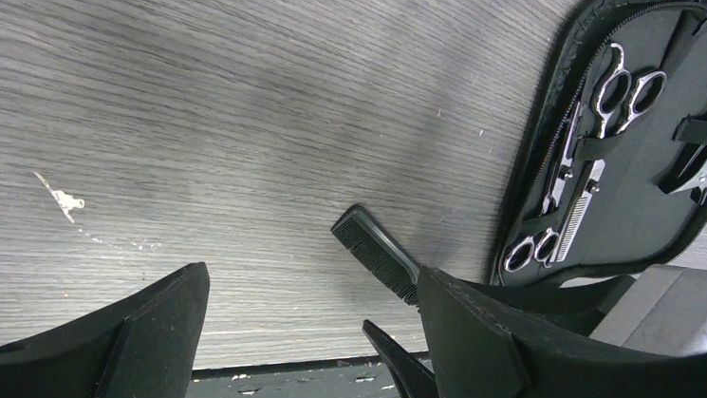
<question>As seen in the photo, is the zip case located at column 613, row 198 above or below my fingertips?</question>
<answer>The zip case located at column 613, row 198 appears above the fingertips in the photo.</answer>
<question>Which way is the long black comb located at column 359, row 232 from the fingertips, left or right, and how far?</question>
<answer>2.5 cm to the right, more or less.</answer>
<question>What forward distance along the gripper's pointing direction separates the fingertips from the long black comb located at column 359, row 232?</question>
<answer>Looks like 5.5 cm.</answer>
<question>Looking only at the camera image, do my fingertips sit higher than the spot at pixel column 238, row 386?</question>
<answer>Yes.</answer>
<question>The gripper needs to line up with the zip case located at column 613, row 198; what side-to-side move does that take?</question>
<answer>22.4 cm to the right.</answer>
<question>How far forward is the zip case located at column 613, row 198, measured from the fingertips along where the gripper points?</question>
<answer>I'd say 12.7 cm.</answer>
